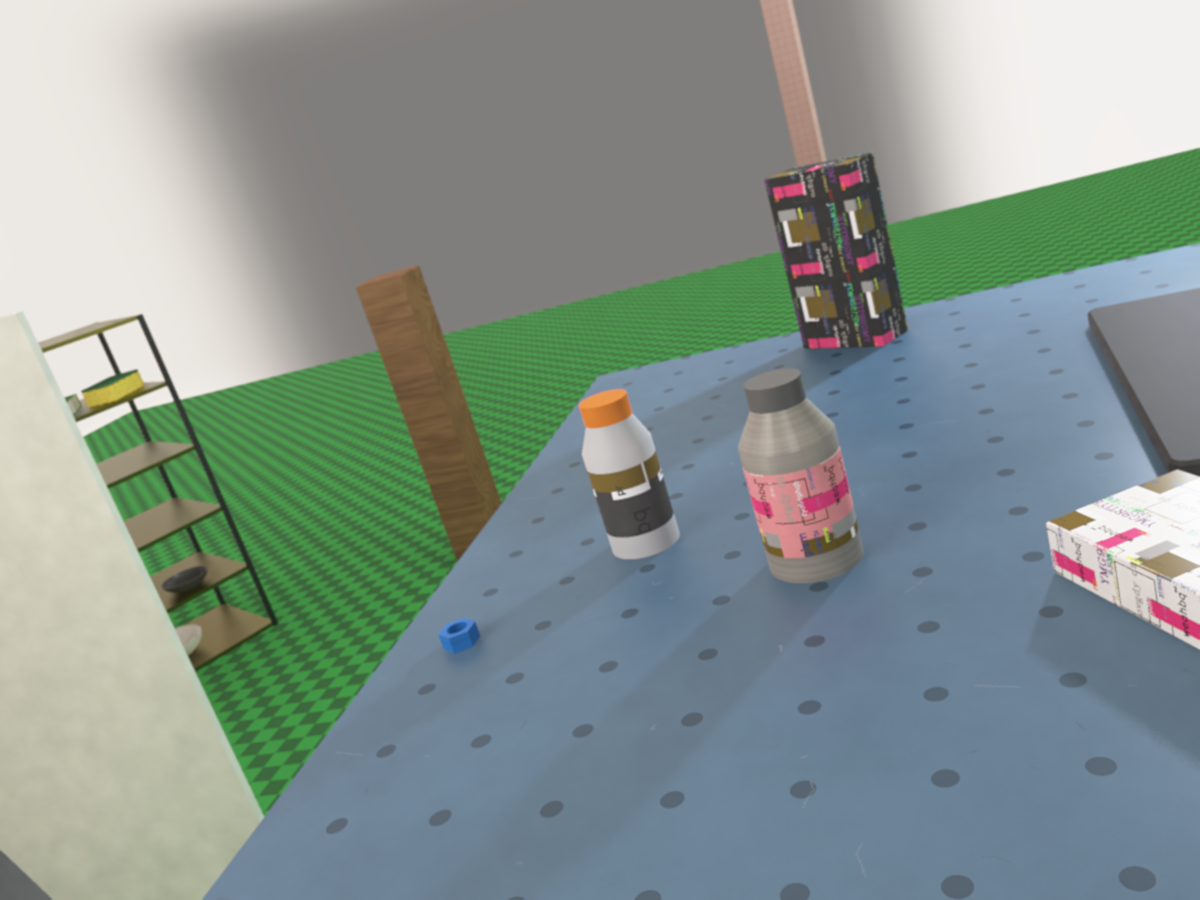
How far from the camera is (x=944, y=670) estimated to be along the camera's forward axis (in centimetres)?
43.1

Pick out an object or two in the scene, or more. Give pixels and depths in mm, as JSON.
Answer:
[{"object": "bottle", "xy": [626, 477], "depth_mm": 607}]

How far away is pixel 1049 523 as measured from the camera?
46.7cm

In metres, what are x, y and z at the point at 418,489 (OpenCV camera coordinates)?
(-0.544, 0.118, 3.052)

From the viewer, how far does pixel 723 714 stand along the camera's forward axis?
447 mm

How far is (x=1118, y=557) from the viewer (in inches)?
16.73

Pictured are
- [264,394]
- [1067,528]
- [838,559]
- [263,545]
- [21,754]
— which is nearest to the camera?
[1067,528]

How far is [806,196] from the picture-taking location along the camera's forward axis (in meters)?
0.877

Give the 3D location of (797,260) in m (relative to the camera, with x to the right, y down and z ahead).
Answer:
(0.177, -0.170, 0.913)

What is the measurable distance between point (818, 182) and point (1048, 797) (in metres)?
0.620

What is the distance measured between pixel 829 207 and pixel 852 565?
0.428 metres

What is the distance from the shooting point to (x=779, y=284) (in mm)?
4286

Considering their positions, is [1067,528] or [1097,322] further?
[1097,322]

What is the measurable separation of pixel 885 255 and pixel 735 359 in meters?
0.176

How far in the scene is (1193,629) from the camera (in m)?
0.395

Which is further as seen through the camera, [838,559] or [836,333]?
[836,333]

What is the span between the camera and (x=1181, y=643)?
40.3 cm

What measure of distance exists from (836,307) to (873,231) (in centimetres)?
7.4
